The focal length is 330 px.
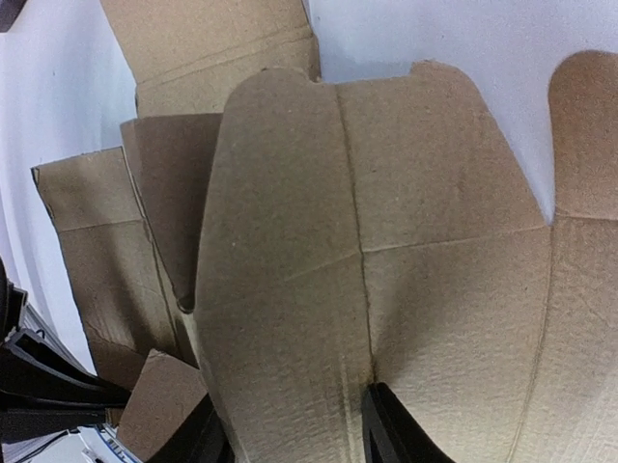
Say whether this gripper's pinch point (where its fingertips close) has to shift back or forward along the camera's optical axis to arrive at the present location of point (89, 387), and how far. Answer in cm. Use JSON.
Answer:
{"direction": "forward", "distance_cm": 4.0}

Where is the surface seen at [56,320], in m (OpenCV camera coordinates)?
(-0.327, 0.118, 0.348)

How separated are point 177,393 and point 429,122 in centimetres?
15.2

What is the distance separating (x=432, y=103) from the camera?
0.081 m

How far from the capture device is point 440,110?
8.1cm

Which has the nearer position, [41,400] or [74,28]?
[41,400]

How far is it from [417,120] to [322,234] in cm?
4.1

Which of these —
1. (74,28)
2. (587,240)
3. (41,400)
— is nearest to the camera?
(587,240)

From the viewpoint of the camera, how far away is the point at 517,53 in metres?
0.066

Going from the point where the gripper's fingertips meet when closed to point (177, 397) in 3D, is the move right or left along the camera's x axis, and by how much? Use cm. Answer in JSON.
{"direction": "left", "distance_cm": 5.8}

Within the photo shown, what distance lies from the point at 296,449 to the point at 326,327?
0.040 meters

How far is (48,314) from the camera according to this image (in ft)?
1.211

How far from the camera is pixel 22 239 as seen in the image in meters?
0.350

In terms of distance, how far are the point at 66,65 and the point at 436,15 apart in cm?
24.0

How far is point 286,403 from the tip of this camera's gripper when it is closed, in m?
0.012

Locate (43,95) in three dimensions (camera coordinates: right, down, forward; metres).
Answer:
(-0.222, -0.118, 0.208)

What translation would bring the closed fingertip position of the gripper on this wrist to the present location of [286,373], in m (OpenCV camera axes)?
(-0.004, -0.014, -0.010)

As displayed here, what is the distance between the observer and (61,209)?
0.496 feet

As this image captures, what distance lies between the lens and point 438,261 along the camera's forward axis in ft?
0.292

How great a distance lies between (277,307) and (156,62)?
12.5 centimetres

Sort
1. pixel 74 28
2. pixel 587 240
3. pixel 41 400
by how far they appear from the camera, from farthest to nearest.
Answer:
1. pixel 74 28
2. pixel 41 400
3. pixel 587 240

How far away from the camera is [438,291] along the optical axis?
0.091 m

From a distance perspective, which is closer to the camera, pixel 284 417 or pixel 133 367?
pixel 284 417

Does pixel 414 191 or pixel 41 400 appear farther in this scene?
pixel 41 400

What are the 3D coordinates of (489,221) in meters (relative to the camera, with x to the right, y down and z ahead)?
(0.052, -0.003, 0.083)

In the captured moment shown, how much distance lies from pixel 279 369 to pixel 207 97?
0.103 m

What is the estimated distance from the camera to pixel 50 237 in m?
0.265
